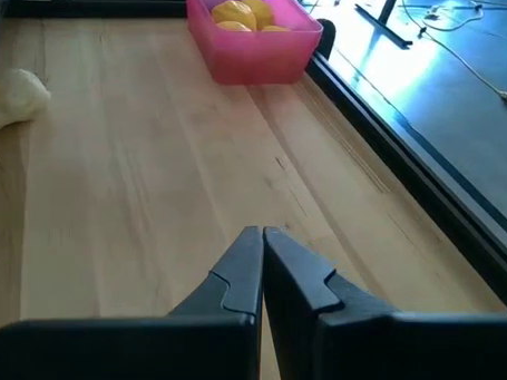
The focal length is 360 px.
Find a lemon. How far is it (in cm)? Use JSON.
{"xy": [232, 10], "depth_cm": 45.4}
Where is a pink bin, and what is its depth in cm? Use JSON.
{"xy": [250, 57], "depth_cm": 39.1}
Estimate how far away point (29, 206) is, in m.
0.262
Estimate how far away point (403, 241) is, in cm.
29.1
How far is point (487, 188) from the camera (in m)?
1.744
